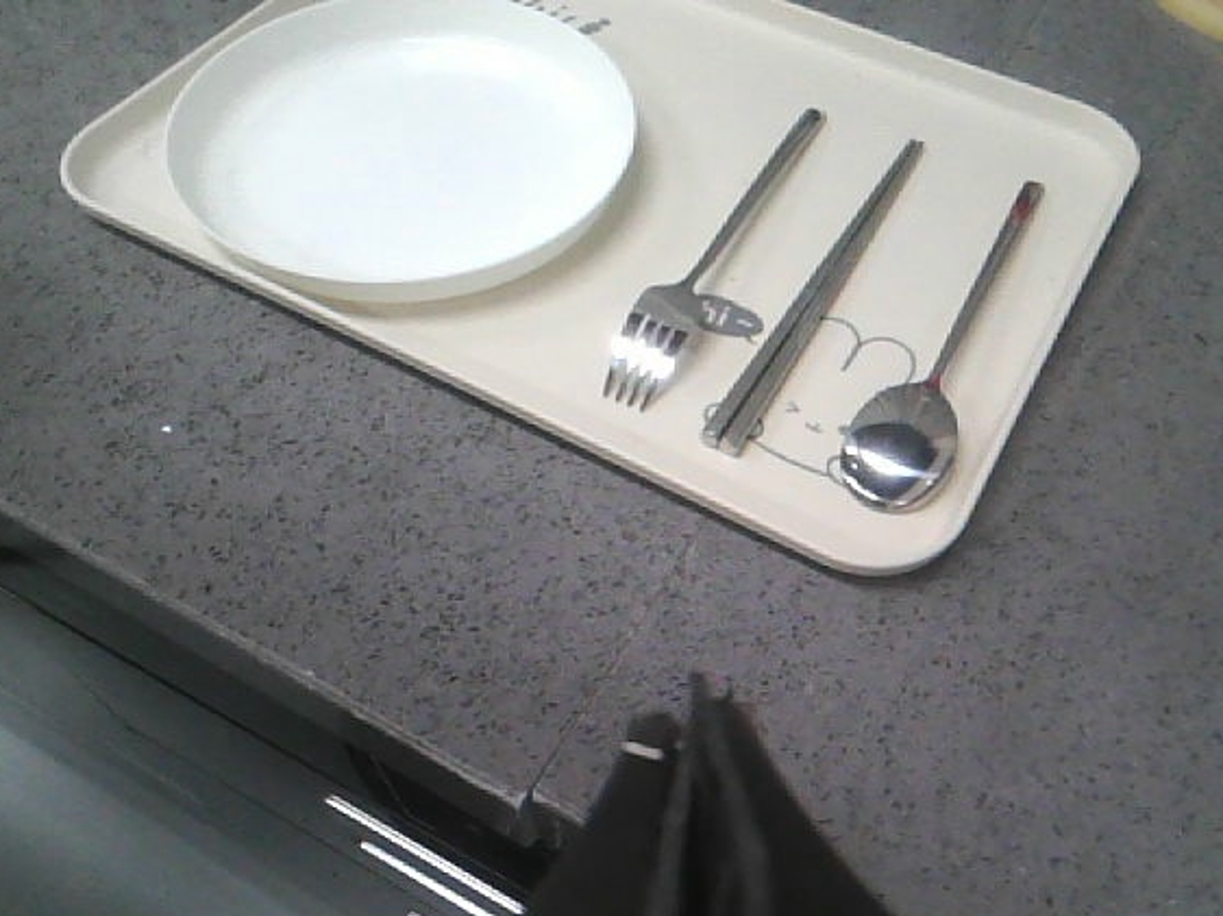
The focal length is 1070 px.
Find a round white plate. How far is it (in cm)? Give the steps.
Position in the image: (379, 151)
Edge pixels: (168, 151), (632, 151)
Size in pixels = 632 − 168 = 464 px
Real size ≈ 18.3 cm
Depth = focal length × real size / size in pixels = 1070 × 18.3 / 464 = 42.2 cm
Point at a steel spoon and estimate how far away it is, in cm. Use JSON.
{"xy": [895, 458], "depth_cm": 36.2}
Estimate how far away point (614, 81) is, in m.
0.456
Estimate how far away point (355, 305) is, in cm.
39.8
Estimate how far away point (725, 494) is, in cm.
35.8
